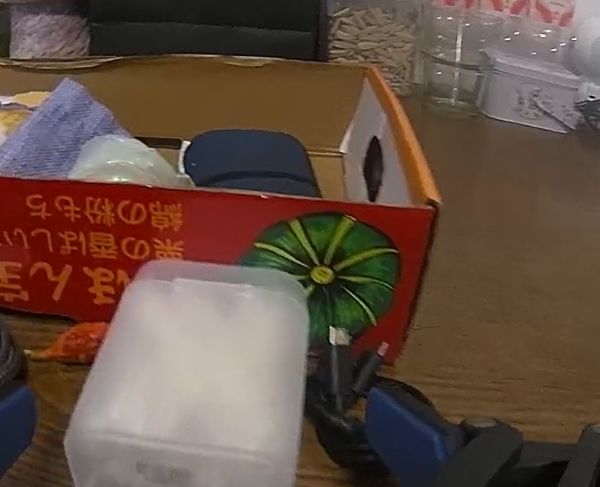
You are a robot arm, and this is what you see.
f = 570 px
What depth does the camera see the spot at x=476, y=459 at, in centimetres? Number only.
8.1

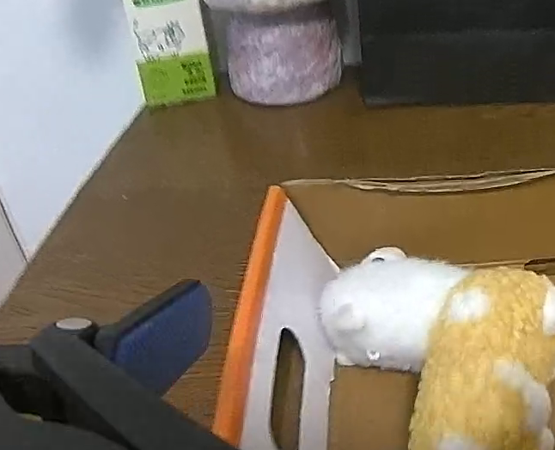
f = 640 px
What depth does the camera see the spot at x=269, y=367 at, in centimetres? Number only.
26.1

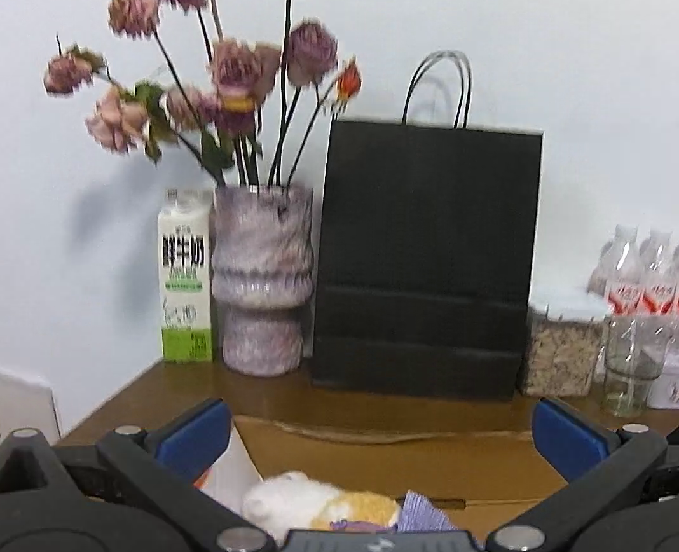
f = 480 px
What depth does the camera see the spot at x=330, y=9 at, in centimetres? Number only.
59.8

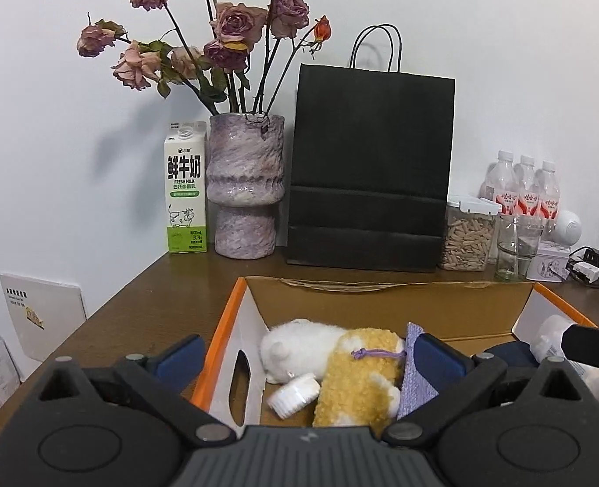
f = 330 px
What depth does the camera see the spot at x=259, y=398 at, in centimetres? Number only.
22.8

